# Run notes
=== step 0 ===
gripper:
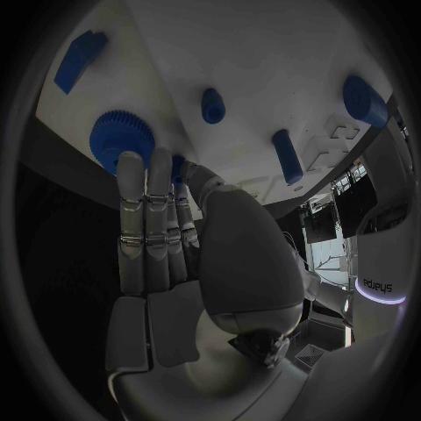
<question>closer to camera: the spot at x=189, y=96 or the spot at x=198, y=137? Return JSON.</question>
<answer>{"value": "spot at x=189, y=96"}</answer>
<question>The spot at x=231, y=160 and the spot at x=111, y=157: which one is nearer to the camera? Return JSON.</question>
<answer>{"value": "spot at x=111, y=157"}</answer>
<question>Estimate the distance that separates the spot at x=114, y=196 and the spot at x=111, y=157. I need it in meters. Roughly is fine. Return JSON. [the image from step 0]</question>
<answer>{"value_m": 0.14}</answer>
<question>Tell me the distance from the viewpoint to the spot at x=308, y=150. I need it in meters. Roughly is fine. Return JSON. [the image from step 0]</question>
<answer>{"value_m": 0.12}</answer>
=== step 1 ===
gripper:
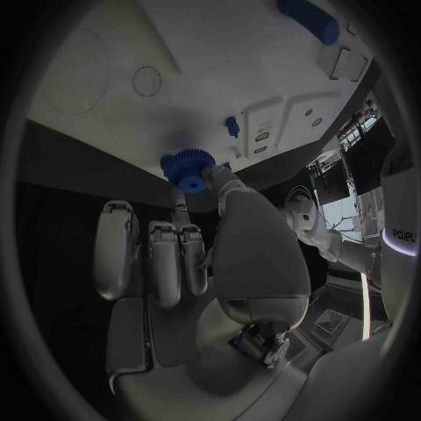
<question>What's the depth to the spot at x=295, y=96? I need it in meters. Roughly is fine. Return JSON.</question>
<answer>{"value_m": 0.10}</answer>
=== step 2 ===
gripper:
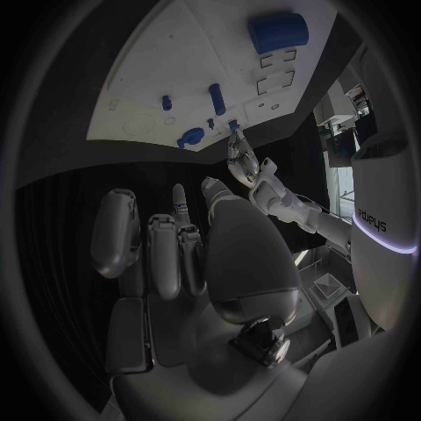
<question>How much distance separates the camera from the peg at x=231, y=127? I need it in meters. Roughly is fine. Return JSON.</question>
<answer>{"value_m": 0.28}</answer>
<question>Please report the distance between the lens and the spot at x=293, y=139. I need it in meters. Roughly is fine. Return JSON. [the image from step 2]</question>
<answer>{"value_m": 0.92}</answer>
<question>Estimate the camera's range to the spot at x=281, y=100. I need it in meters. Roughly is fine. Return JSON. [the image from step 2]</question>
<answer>{"value_m": 0.20}</answer>
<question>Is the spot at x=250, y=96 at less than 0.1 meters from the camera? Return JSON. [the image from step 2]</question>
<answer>{"value": false}</answer>
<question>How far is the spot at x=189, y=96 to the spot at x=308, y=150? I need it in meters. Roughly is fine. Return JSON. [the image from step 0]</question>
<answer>{"value_m": 0.16}</answer>
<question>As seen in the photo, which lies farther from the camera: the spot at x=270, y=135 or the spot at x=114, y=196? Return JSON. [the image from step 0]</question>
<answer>{"value": "spot at x=114, y=196"}</answer>
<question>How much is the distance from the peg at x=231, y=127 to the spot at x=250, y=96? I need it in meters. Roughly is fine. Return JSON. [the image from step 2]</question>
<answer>{"value_m": 0.10}</answer>
